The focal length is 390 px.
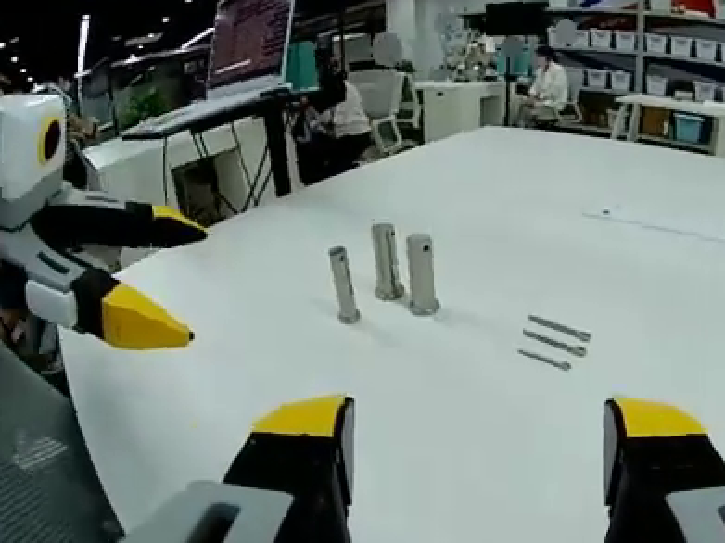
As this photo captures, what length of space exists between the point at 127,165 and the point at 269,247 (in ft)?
4.947

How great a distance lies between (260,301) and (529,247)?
0.837 ft

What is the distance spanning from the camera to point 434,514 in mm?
158

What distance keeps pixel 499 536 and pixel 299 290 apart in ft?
0.863

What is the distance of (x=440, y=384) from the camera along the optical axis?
23.0cm

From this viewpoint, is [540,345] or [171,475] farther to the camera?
[540,345]

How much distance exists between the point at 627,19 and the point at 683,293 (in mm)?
4419

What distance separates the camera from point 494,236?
38.0 centimetres

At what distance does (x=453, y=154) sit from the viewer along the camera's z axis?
0.668 m

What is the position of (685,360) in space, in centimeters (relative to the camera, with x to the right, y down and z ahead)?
(20.1, 6.6, 18.6)

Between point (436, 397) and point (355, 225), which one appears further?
point (355, 225)

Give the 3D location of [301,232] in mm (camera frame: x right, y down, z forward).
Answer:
(-73, -45, 464)

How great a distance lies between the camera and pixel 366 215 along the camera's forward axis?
0.480 m

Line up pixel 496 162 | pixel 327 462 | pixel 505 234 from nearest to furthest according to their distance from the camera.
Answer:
1. pixel 327 462
2. pixel 505 234
3. pixel 496 162

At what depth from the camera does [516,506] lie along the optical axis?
150 millimetres

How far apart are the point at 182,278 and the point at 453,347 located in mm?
306

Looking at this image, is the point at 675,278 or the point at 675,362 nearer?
the point at 675,362

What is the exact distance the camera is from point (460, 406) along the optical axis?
0.212 metres

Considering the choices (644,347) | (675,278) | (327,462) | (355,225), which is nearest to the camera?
(327,462)

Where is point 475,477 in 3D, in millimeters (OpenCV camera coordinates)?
(50, 104, 171)

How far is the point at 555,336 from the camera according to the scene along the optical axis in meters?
0.241

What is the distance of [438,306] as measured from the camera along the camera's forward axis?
299mm

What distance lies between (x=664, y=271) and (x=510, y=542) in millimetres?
268
